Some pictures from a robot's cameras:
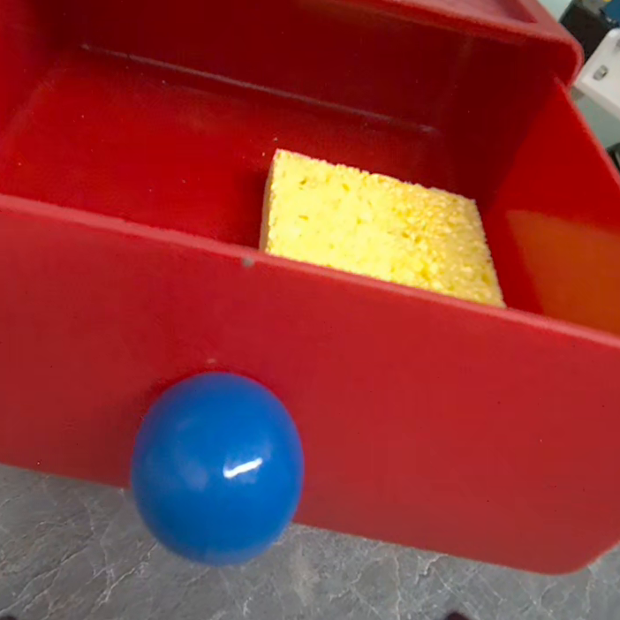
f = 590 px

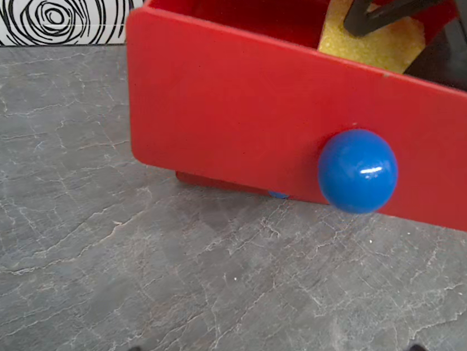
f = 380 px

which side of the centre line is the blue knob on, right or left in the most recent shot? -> right
